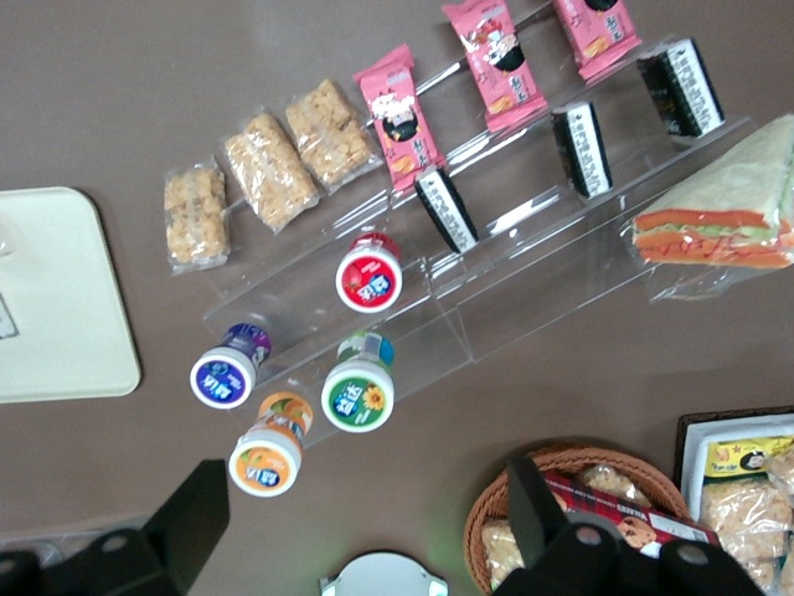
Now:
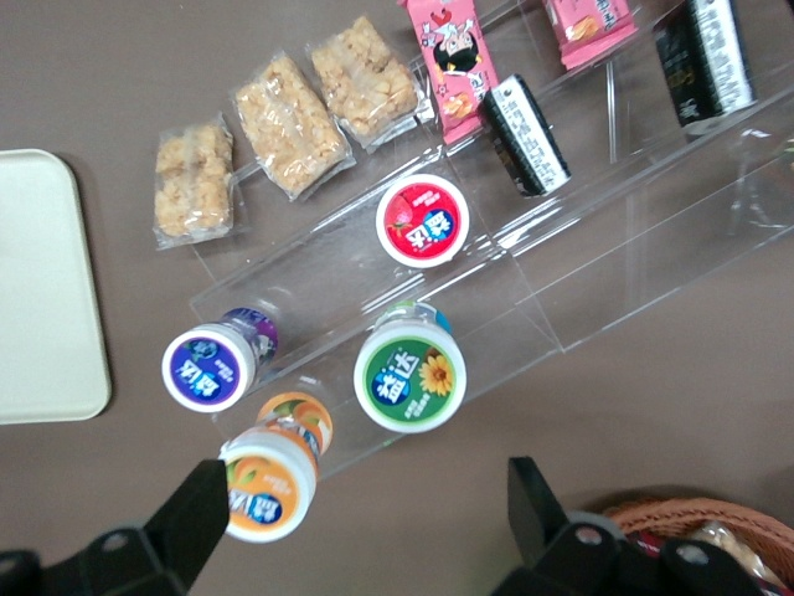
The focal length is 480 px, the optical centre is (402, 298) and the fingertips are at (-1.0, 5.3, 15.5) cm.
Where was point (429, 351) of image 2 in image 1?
[368, 384]
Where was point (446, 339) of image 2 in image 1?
[379, 375]
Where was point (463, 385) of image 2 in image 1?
[391, 403]
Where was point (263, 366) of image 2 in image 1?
[261, 367]
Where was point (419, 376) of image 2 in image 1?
[363, 399]
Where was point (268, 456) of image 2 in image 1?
[268, 446]
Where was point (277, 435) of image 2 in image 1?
[273, 431]
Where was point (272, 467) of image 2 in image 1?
[271, 453]
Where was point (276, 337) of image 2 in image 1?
[269, 343]
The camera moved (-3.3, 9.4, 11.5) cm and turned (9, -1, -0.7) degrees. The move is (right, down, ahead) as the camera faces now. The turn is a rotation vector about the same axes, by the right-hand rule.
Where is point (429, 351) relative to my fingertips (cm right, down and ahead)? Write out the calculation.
Match in image 1: (368, 384)
Lens distortion: small
With the camera's turn undone = (368, 384) rotated by (-9, 1, 0.7) degrees = (374, 464)
Shift in y = 464 - 351 = 113 px
Pixels from centre = 464 - 298 = 166 px
Depth = (focal length * move down - pixels from centre * move ahead) / shift = (480 * 9.4 - 166 * 11.5) / 113 = (4512 - 1909) / 113 = 2603 / 113 = 23.0 cm
Right of the camera = (x - centre x) * depth / focal length = (429 - 402) * 23.0 / 480 = 1.3 cm
Down from the camera = (y - centre y) * depth / focal length = (351 - 298) * 23.0 / 480 = 2.5 cm
Offset = (right, down, depth) - fingertips = (1.3, 2.5, 23.0) - (-1.0, 5.3, 15.5) = (2.3, -2.8, 7.5) cm
Is that point where the fingertips would close? no
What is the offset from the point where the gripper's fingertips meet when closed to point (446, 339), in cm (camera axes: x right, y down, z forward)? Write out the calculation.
Match in image 1: (379, 375)
Lens distortion: small
With the camera's turn undone = (379, 375) rotated by (-9, 1, 0.7) degrees = (385, 455)
Shift in y = 455 - 339 = 116 px
Pixels from centre = 455 - 298 = 157 px
Depth = (focal length * move down - pixels from centre * move ahead) / shift = (480 * 9.4 - 157 * 11.5) / 116 = (4512 - 1805.5) / 116 = 2706.5 / 116 = 23.3 cm
Right of the camera = (x - centre x) * depth / focal length = (446 - 402) * 23.3 / 480 = 2.1 cm
Down from the camera = (y - centre y) * depth / focal length = (339 - 298) * 23.3 / 480 = 2.0 cm
Offset = (right, down, depth) - fingertips = (2.1, 2.0, 23.3) - (-1.0, 5.3, 15.5) = (3.1, -3.3, 7.8) cm
Is that point where the fingertips would close? no
